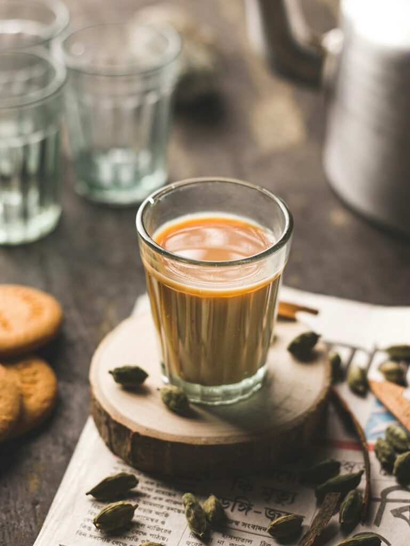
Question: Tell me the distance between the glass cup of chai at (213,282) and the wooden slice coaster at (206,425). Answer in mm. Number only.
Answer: 64

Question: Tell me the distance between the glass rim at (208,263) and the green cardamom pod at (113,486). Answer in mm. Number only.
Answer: 104

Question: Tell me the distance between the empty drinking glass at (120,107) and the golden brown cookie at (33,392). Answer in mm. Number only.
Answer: 199

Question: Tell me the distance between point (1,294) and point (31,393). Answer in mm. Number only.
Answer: 64

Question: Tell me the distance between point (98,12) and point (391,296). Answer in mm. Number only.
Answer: 371

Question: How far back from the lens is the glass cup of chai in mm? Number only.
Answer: 435

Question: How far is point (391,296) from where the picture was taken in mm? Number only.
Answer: 564

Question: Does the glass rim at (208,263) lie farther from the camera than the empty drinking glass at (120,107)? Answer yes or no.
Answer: No

